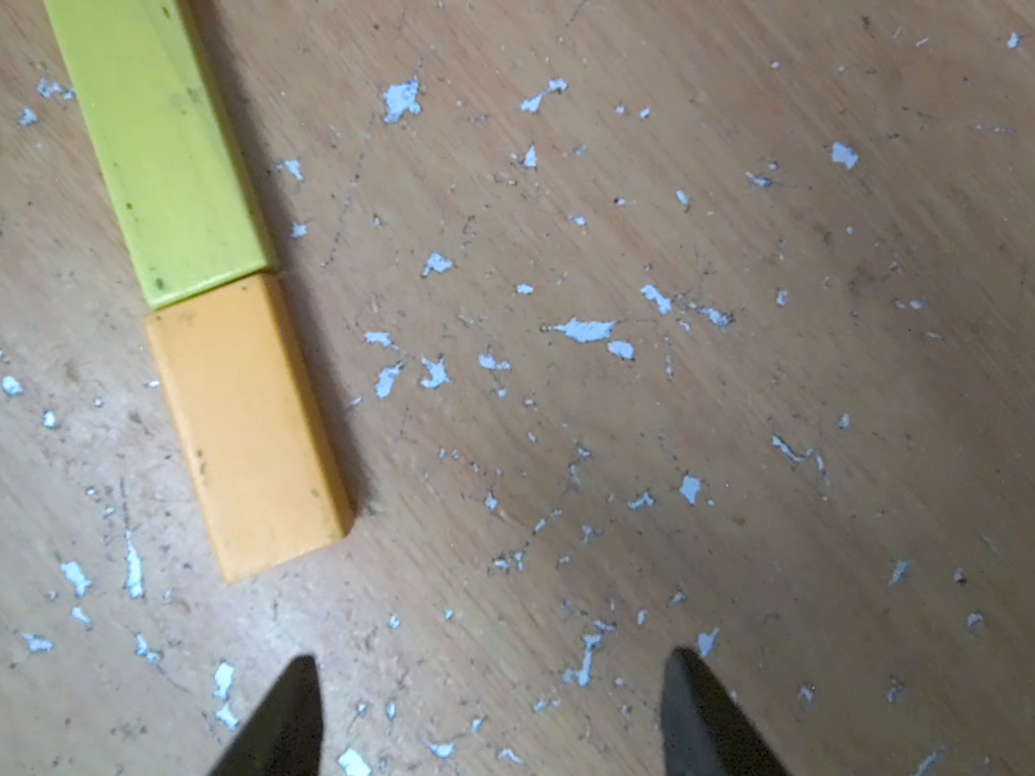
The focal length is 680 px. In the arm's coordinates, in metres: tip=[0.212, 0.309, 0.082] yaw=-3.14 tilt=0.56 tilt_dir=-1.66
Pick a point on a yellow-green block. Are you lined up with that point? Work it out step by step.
Yellow-green block: pixel (144, 100)
Where the gripper would land: (456, 554)
Error right in the picture ≈ -0.076 m
Error up in the picture ≈ 0.100 m
Picture right, in the arm's axes = (cos(yaw), sin(yaw)) = (cos(-3.14), sin(-3.14)) = (-1.000, -0.002)
Picture up, in the arm's axes = (-sin(yaw), cos(yaw)) = (0.002, -1.000)
Move = error right × picture right + error up × picture up = -0.076 × (-1.000, -0.002) + 0.100 × (0.002, -1.000) = (0.076, -0.100) m
Target = tip + move = (0.212, 0.309) + (0.076, -0.100) = (0.288, 0.209) m
Length of the move = √(0.076² + (-0.100)²) = 0.126 m
Lined up (within 0.02 m)? 0.126 ≥ 0.02, so no
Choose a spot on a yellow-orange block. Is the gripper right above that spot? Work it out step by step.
Yellow-orange block: pixel (245, 426)
Where the gripper would land: (456, 554)
Error right in the picture ≈ -0.049 m
Error up in the picture ≈ 0.030 m
Picture right, in the arm's axes = (cos(yaw), sin(yaw)) = (cos(-3.14), sin(-3.14)) = (-1.000, -0.002)
Picture up, in the arm's axes = (-sin(yaw), cos(yaw)) = (0.002, -1.000)
Move = error right × picture right + error up × picture up = -0.049 × (-1.000, -0.002) + 0.030 × (0.002, -1.000) = (0.049, -0.030) m
Target = tip + move = (0.212, 0.309) + (0.049, -0.030) = (0.261, 0.279) m
Length of the move = √(0.049² + (-0.030)²) = 0.057 m
Lined up (within 0.02 m)? 0.057 ≥ 0.02, so no
